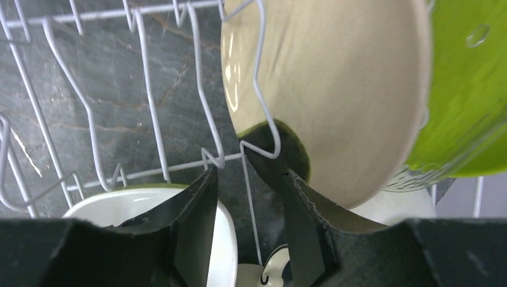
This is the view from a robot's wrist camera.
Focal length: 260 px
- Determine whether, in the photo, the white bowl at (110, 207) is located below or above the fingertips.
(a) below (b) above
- (a) below
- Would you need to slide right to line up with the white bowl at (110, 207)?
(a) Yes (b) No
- (b) No
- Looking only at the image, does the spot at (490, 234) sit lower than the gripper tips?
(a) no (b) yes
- (b) yes
